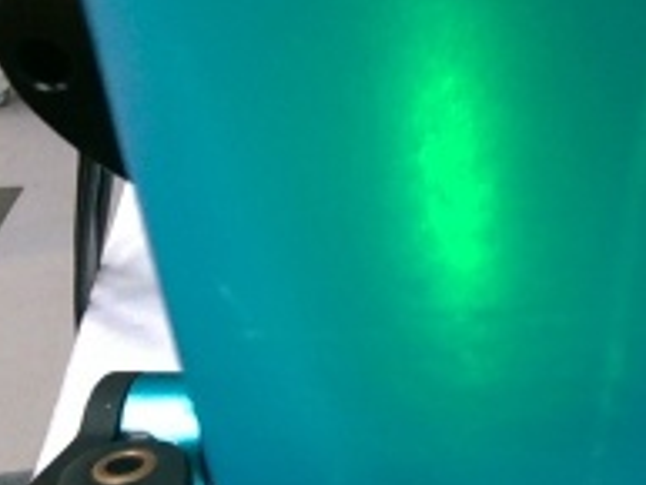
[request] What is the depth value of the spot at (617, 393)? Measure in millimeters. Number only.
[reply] 45
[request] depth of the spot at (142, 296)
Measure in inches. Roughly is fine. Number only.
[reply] 12
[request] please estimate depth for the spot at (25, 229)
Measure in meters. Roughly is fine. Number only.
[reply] 1.56
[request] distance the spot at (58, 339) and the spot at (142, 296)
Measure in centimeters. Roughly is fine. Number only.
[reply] 105
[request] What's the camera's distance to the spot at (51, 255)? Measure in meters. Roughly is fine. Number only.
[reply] 1.48
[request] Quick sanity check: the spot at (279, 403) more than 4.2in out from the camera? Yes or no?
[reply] No.
